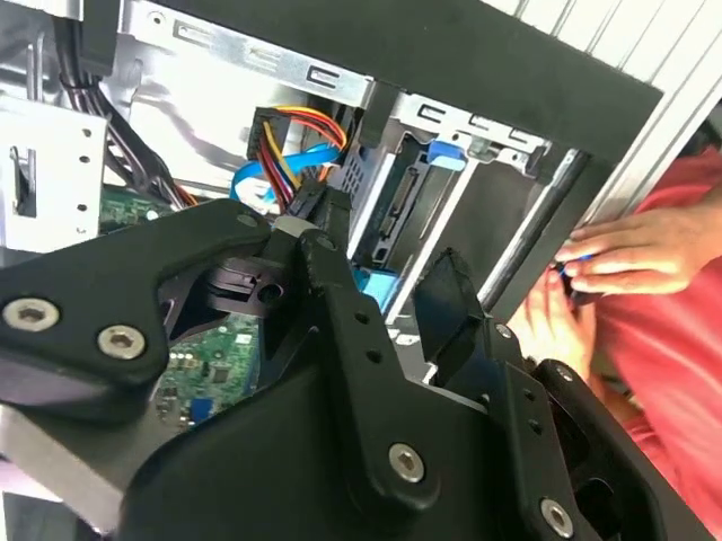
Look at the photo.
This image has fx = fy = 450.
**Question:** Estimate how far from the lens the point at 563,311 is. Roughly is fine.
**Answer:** 0.49 m

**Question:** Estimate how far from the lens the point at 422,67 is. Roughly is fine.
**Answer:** 0.16 m

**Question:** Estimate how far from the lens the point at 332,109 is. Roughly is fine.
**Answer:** 0.29 m

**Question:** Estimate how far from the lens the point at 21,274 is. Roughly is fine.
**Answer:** 0.07 m

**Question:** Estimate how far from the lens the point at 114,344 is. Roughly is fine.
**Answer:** 0.06 m

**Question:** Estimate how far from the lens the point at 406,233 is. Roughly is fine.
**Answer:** 0.23 m

